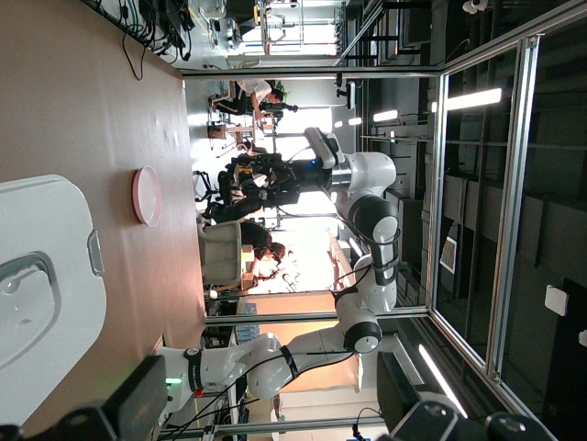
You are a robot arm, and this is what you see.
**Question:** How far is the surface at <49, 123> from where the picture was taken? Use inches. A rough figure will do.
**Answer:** 26 inches

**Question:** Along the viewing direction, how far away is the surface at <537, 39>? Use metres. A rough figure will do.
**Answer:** 1.01 metres

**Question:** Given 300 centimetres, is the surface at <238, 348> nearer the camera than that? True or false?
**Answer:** True

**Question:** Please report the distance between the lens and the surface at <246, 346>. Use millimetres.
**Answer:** 1100 millimetres

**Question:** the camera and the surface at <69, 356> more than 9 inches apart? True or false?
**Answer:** True

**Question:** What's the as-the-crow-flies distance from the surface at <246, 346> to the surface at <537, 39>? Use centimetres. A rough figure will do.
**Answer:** 125 centimetres

